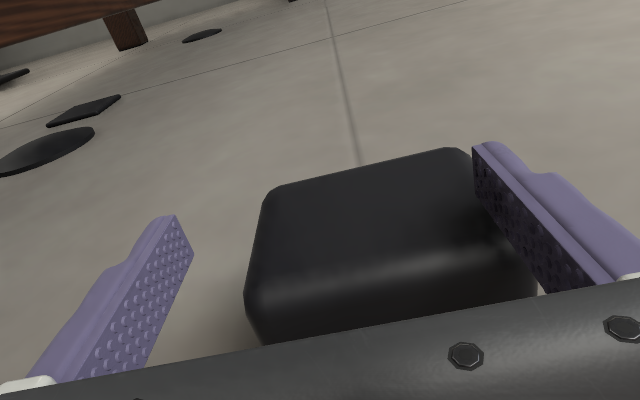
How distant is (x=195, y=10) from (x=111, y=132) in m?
3.47

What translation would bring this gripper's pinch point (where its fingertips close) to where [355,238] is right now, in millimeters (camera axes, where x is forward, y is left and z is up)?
(4, -12, -13)

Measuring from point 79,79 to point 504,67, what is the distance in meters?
1.62

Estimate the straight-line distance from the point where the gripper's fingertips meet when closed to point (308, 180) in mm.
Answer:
57

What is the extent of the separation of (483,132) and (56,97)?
1.40m

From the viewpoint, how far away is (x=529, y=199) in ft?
0.35

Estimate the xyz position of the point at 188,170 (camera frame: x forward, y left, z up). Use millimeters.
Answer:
(482, 156, 35)

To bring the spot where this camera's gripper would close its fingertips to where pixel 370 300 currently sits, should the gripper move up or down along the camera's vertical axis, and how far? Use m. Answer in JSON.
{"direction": "down", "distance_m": 0.034}

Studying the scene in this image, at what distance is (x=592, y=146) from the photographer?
31.0cm

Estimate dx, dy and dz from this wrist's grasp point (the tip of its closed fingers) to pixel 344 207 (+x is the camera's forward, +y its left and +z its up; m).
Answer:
(0.024, -0.009, -0.002)

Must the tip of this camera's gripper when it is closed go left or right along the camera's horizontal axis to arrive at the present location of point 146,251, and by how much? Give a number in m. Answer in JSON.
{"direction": "left", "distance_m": 0.058}

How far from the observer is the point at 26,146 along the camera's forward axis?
732 mm

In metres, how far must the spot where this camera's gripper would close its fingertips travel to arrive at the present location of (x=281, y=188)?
0.06

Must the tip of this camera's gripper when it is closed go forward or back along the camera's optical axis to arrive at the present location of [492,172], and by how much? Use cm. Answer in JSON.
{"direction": "back", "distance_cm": 2.8}

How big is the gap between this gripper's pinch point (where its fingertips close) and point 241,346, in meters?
0.12

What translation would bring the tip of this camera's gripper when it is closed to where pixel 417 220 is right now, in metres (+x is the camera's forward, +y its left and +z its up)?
(0.003, -0.036, -0.006)

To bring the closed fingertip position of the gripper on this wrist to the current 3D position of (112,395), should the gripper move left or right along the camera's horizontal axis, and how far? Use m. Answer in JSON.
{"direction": "left", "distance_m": 0.035}

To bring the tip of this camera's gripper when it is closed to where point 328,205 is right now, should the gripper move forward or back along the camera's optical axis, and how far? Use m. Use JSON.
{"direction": "forward", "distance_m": 0.029}

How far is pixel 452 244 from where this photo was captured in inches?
5.55

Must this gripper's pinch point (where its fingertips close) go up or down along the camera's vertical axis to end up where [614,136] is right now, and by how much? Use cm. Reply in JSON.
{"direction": "up", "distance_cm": 5.0}
